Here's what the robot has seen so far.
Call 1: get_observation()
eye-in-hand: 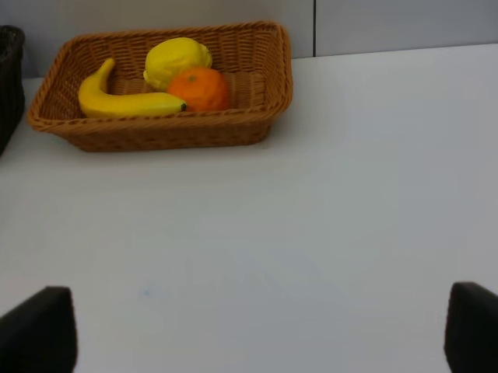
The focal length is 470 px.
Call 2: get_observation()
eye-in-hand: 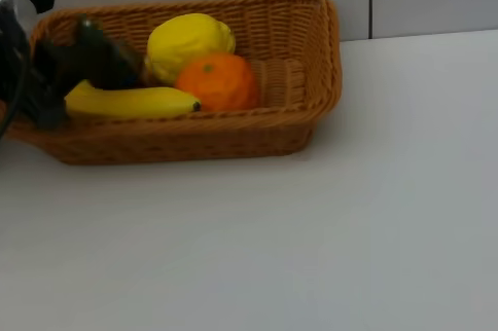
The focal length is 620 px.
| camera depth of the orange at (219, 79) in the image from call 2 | 53.0 cm |
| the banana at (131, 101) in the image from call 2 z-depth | 53.4 cm |
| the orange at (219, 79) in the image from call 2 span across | 7.4 cm |
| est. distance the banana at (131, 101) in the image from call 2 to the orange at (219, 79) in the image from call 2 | 7.8 cm |
